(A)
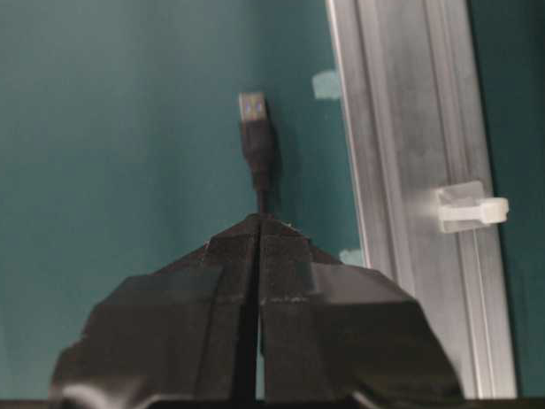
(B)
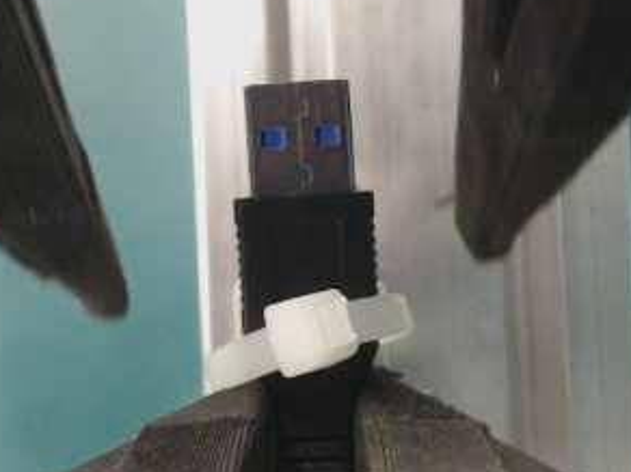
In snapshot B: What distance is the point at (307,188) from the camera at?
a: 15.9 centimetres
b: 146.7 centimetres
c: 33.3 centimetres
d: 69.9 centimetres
a
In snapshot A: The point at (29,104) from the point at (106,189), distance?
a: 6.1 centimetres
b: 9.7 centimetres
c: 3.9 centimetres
a
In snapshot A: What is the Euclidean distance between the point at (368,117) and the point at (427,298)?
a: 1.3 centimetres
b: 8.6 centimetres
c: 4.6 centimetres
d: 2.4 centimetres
b
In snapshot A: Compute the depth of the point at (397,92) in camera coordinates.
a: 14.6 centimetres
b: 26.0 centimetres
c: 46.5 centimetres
b
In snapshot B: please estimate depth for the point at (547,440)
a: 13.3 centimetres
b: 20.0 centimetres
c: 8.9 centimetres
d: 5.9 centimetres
b
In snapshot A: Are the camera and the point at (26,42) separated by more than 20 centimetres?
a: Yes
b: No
a
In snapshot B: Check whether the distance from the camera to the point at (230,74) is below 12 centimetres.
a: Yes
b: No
b
